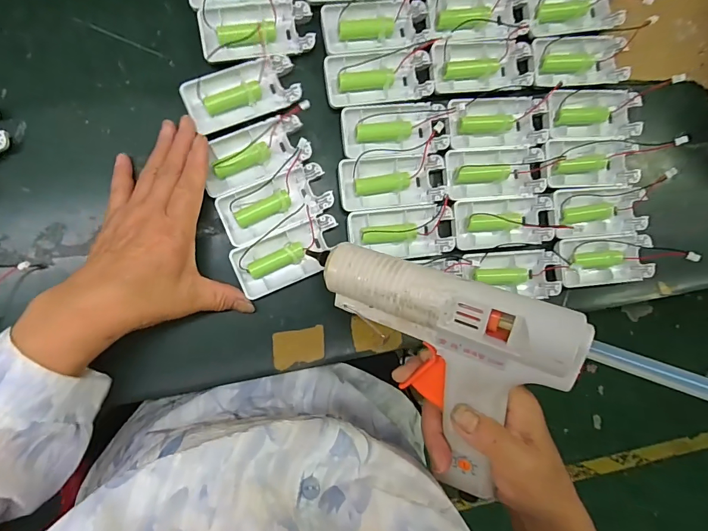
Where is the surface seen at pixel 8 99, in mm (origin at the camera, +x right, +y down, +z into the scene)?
(-285, -137, 306)

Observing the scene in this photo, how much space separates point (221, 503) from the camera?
0.23 metres

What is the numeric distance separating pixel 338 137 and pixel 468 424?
9.91 inches

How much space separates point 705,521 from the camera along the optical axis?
1217 millimetres

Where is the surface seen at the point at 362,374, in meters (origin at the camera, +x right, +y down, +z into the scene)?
(0.008, 0.118, 0.437)

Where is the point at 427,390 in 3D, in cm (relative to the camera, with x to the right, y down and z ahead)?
(5.4, 9.4, 30.8)

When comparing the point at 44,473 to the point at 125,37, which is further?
the point at 125,37

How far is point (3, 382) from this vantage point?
0.768ft

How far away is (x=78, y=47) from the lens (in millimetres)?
318

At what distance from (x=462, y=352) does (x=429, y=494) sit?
103 mm

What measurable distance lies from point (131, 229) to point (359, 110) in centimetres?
21.2

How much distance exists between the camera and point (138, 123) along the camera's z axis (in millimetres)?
327

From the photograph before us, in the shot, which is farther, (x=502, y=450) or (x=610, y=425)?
(x=610, y=425)

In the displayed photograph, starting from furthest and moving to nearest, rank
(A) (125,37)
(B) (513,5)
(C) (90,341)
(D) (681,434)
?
(D) (681,434)
(B) (513,5)
(A) (125,37)
(C) (90,341)

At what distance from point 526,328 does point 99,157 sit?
348 mm

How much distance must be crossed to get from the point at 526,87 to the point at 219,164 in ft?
0.94

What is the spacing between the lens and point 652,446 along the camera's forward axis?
1256mm

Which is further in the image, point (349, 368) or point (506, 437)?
point (349, 368)

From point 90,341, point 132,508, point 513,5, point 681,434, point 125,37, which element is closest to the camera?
point 132,508

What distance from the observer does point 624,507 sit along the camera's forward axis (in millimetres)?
1342

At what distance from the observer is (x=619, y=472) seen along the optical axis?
131.0cm

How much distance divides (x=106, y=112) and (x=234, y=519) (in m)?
0.32

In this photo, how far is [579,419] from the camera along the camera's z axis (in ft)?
4.09
